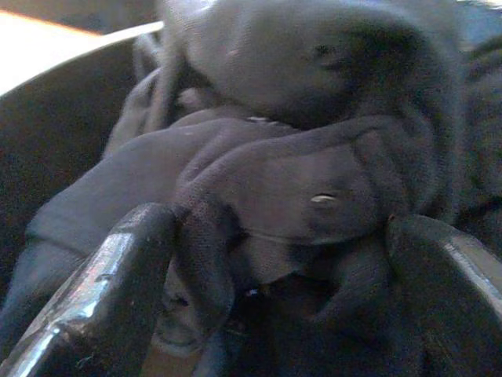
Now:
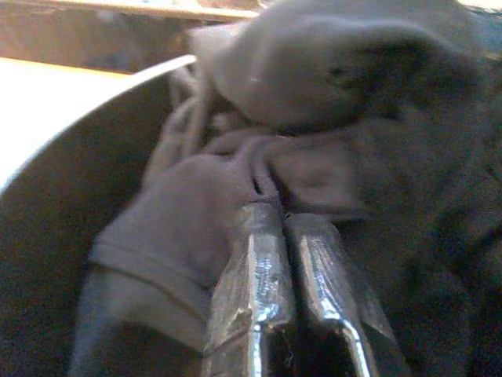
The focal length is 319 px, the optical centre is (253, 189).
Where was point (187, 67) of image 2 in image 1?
[153, 34]
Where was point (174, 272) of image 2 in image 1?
hidden
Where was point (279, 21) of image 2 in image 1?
out of view
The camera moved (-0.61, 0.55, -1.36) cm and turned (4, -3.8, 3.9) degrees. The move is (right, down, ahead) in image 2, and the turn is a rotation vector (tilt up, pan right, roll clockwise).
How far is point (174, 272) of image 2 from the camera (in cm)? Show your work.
Same point in image 1: hidden, so can't triangulate
Depth by eye ≈ 10.9 cm
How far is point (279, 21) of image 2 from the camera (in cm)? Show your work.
Same point in image 1: out of view, so can't triangulate
Depth by eye ≈ 10.2 cm
